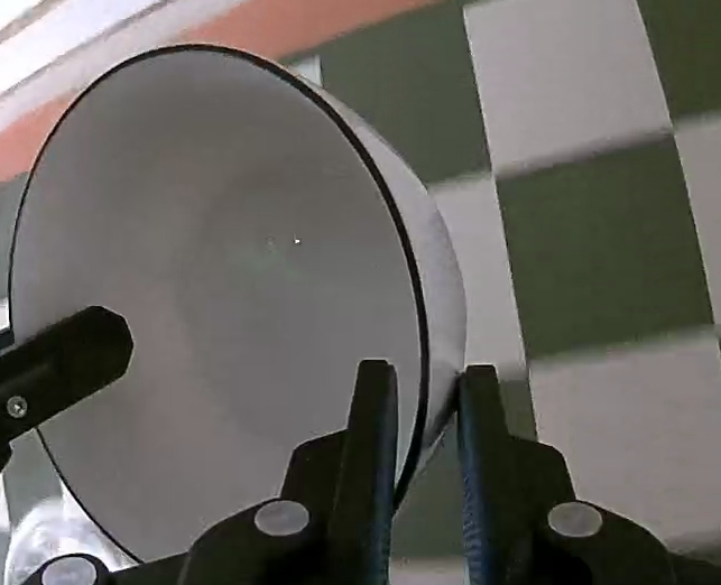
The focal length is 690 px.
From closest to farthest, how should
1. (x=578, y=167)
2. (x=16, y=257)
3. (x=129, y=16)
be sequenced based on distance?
(x=16, y=257) → (x=578, y=167) → (x=129, y=16)

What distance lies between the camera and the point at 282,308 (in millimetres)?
159

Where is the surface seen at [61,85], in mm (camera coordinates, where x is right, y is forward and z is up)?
(-201, 416, 130)

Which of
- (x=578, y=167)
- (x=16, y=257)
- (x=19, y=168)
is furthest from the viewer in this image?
(x=19, y=168)

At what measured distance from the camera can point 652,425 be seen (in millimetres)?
238

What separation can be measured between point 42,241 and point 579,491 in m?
0.205

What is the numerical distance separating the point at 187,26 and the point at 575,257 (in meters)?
0.249

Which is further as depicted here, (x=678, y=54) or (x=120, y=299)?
(x=678, y=54)

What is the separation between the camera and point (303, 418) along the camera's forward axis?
0.526 ft

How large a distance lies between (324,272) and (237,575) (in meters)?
0.089

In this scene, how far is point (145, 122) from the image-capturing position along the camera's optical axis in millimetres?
137

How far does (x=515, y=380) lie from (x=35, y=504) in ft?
1.079

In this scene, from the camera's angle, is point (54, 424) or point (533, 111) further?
point (533, 111)

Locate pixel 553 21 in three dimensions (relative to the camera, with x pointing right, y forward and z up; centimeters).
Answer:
(7.8, 26.2, 11.0)

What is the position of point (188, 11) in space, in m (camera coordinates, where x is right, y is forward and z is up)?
(-0.100, 0.362, 0.155)

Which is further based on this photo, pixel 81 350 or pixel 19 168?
pixel 19 168

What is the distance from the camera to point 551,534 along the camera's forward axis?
7.4 cm

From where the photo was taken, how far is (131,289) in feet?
0.533

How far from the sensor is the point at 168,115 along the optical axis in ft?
0.445

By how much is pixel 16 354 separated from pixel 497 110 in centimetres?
20.6

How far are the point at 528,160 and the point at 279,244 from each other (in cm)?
14.4

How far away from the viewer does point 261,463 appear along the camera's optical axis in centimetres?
16.4

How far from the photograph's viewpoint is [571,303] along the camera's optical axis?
0.255m
